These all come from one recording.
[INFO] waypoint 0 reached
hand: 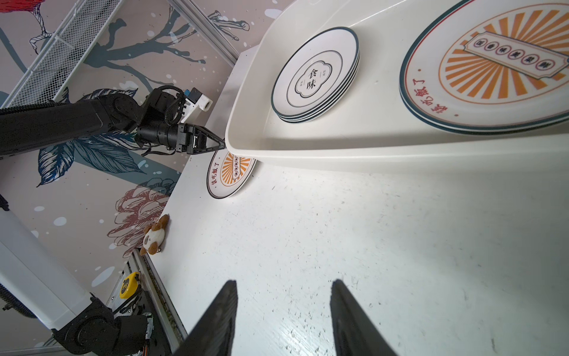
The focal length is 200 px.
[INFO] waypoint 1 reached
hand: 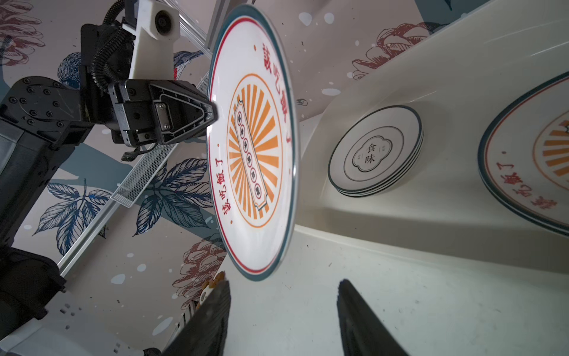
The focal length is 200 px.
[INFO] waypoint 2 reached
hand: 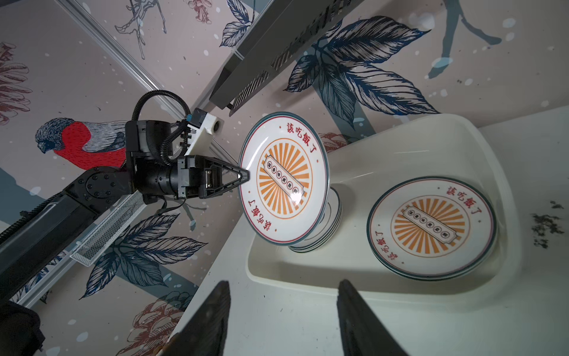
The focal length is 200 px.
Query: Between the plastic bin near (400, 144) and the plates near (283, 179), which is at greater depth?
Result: the plastic bin
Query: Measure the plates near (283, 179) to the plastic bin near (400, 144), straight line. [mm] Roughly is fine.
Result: ~301 mm
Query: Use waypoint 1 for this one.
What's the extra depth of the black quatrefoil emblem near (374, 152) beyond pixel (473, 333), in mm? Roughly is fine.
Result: ~184 mm
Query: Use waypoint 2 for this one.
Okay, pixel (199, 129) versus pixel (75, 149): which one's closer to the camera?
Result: pixel (199, 129)
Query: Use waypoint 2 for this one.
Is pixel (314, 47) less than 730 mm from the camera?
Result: yes
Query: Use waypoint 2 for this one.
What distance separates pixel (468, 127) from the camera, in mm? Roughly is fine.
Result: ~312 mm
